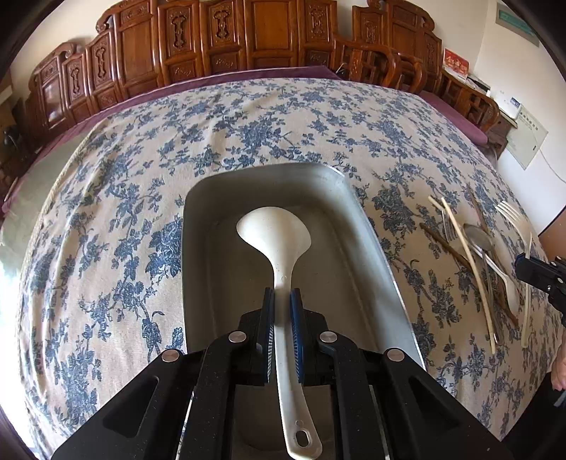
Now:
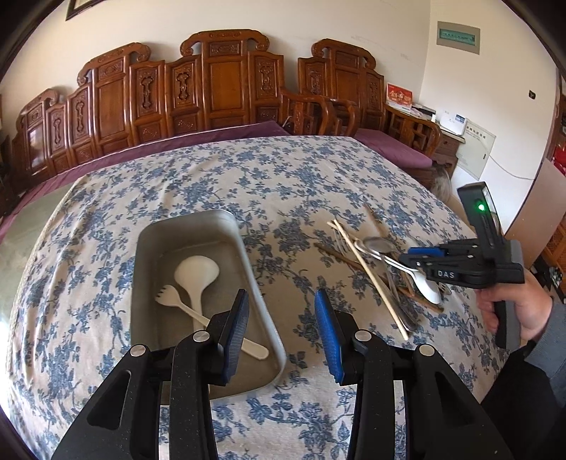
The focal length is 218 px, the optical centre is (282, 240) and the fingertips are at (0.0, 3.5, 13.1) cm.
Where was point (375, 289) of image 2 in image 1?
[477, 291]
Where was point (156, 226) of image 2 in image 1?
[212, 182]
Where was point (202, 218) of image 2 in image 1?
[287, 173]
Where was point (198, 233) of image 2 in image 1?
[277, 193]
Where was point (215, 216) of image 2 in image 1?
[308, 172]
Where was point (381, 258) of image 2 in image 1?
[482, 255]
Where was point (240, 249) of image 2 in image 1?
[350, 219]
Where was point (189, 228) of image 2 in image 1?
[263, 185]
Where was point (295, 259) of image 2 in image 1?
[404, 244]
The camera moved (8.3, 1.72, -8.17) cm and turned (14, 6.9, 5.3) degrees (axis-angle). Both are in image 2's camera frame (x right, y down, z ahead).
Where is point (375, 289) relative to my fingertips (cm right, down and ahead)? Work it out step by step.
Match in image 1: (477, 291)
Lens distortion: too large to triangulate
Depth by eye: about 25.6 cm
Right of the camera: about 11.8 cm
Down from the camera: about 6.2 cm
Offset = (right, down, depth) - fingertips = (11.8, 6.2, 25.6) - (0.0, 3.5, 13.1) = (11.8, 2.7, 12.5) cm
Is that point where the fingertips would close? no
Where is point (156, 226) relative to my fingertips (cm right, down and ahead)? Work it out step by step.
Match in image 1: (212, 182)
Lens distortion: too large to triangulate
Depth by eye: about 24.0 cm
Right of the camera: about -15.8 cm
Down from the camera: about -1.8 cm
Offset = (right, down, depth) - fingertips = (-15.8, -1.8, 24.0) - (0.0, 3.5, 13.1) = (-15.8, -5.3, 10.9) cm
Is that point where the fingertips would close? no
